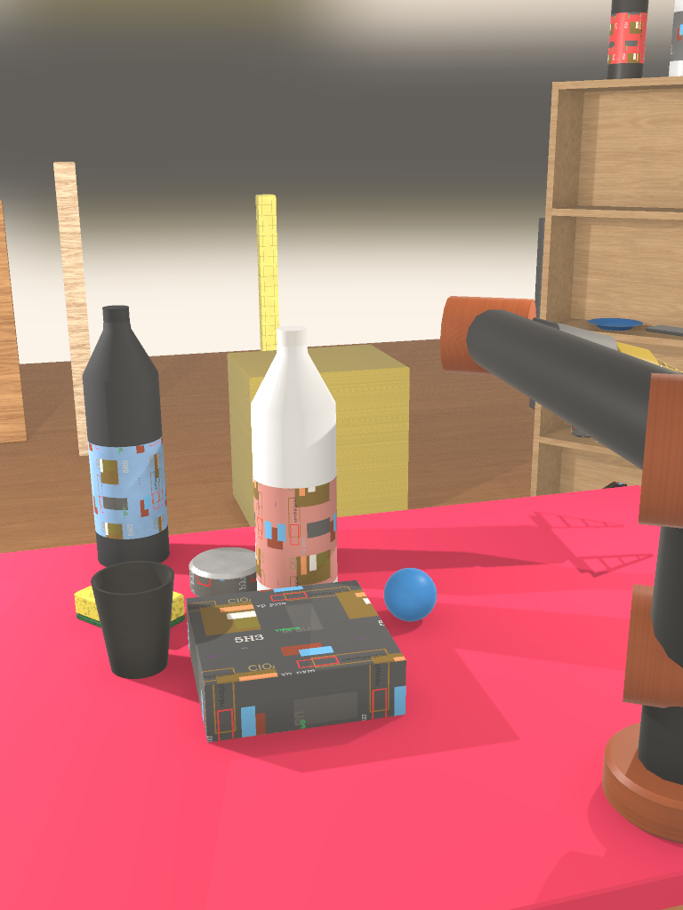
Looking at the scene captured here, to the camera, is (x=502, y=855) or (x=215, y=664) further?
(x=215, y=664)

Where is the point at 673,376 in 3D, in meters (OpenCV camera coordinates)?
(0.191, -0.045, 0.566)

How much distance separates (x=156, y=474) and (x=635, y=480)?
1.930 meters

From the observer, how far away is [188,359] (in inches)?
213.32

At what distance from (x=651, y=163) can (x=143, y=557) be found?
193.1 centimetres

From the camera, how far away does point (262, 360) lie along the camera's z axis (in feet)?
9.913

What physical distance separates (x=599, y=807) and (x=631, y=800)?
0.118 feet

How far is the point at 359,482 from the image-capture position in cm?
297.6

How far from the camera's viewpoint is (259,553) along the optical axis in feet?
3.429

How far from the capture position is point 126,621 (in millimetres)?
917

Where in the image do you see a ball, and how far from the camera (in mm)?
(410, 594), 1025 mm

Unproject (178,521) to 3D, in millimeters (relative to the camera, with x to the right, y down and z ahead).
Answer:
(-506, 205, 3053)

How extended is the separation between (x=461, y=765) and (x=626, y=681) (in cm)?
17.4

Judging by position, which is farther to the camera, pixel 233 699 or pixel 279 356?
pixel 279 356

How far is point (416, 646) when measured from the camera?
1.002 meters

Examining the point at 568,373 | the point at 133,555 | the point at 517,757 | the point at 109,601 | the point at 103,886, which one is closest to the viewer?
the point at 103,886

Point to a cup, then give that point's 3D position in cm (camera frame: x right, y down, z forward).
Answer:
(135, 616), at (-19.1, 15.0, 91.5)

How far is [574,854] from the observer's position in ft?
2.314

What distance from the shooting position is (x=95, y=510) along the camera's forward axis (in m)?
1.188
